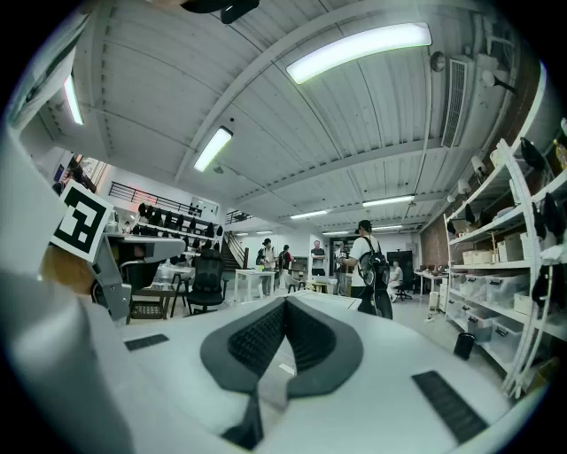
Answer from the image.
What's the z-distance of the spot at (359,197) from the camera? Roughly 11.1 ft
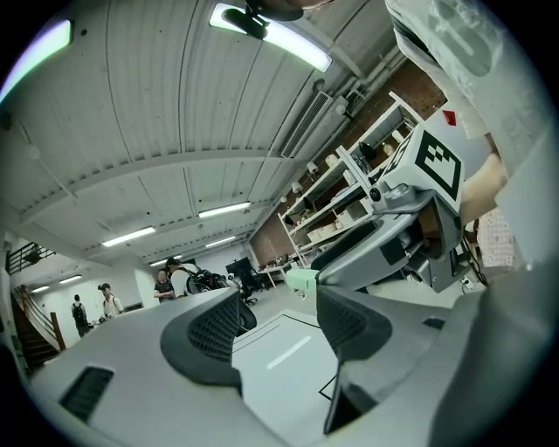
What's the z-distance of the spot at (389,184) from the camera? Roughly 0.4 ft
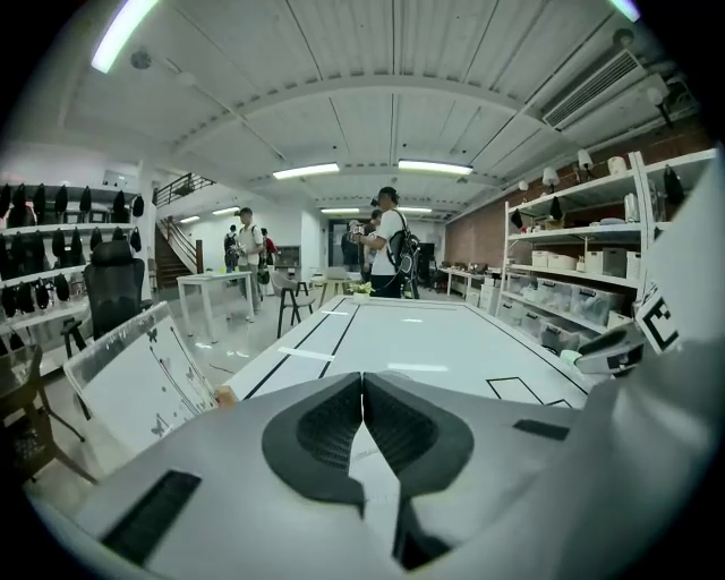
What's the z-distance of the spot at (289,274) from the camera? Roughly 15.6 ft
